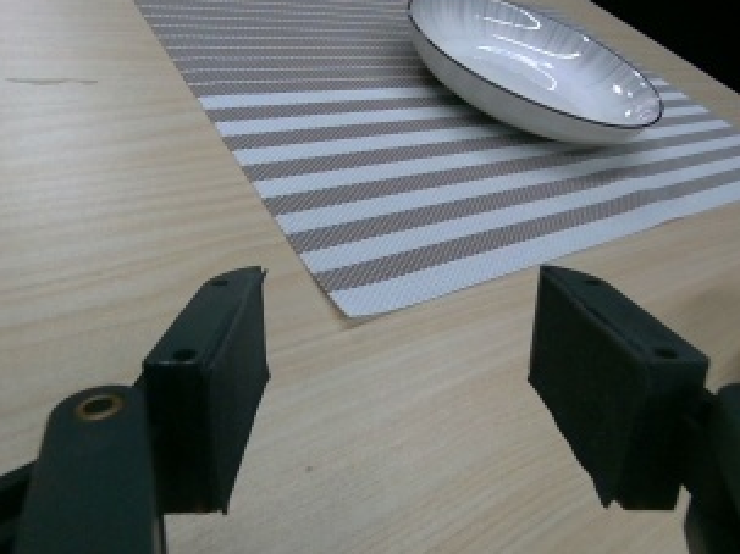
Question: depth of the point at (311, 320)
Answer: 18.9 centimeters

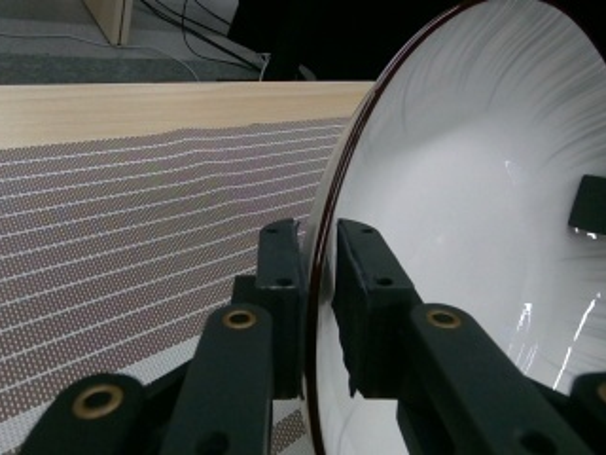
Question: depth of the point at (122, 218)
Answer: 23.7 centimeters

